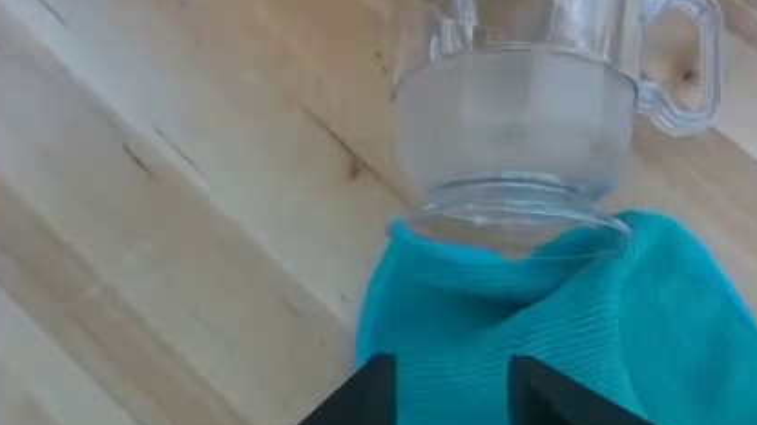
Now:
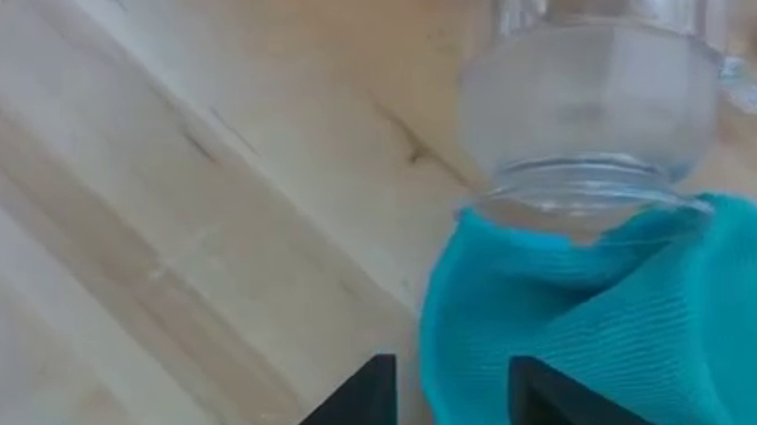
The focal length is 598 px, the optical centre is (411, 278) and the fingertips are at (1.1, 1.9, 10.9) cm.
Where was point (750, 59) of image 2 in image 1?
[671, 82]
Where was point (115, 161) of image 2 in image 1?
[51, 176]
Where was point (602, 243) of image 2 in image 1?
[534, 257]
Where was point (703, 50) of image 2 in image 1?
[617, 76]
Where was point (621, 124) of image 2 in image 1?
[543, 146]
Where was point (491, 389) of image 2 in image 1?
[424, 401]
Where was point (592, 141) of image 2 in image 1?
[518, 161]
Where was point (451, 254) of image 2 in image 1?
[386, 269]
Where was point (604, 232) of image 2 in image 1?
[535, 247]
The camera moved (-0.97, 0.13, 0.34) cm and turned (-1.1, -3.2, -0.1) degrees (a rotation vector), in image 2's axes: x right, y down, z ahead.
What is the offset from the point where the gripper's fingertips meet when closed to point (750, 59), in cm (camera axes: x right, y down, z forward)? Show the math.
In image 1: (671, 82)
Lens distortion: small
Without the rotation = (671, 82) rotated by (1.1, 3.2, 0.1) degrees = (714, 64)
Shift in x = 714 - 750 = -36 px
Pixels from centre = 714 - 411 = 303 px
Depth = (focal length · move right - pixels from centre · move ahead) / shift = (598 · (-0.97) - 303 · 0.34) / (-36) = (-580.06 - 103.02) / (-36) = -683.08 / (-36) = 19.0 cm
Right of the camera ≈ 10.9 cm
Down from the camera ≈ -7.1 cm
From the fingertips = (right, down, depth) - fingertips = (10.9, -7.1, 19.0) - (1.1, 1.9, 10.9) = (9.8, -9.0, 8.1) cm
Is that point where the fingertips would close? no
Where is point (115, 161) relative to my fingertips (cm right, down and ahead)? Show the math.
In image 1: (51, 176)
Lens distortion: small, but the point shifts too little to triangulate reliably
Depth by eye ≈ 21.1 cm
Right of the camera = (x - centre x) · depth / focal length = (115 - 411) · 21.1 / 598 = -10.4 cm
Down from the camera = (y - centre y) · depth / focal length = (161 - 278) · 21.1 / 598 = -4.1 cm
From the fingertips = (right, down, depth) - fingertips = (-10.4, -4.1, 21.1) - (1.1, 1.9, 10.9) = (-11.5, -6.0, 10.2) cm
Is that point where the fingertips would close? no
